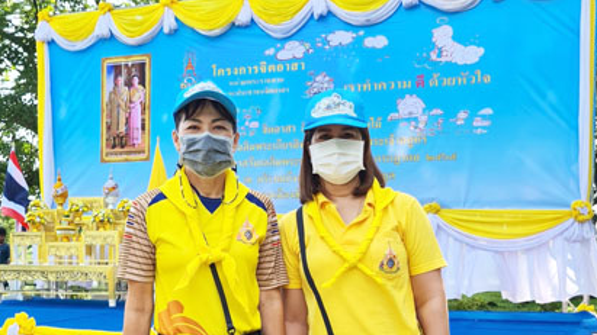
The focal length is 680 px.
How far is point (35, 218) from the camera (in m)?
7.06
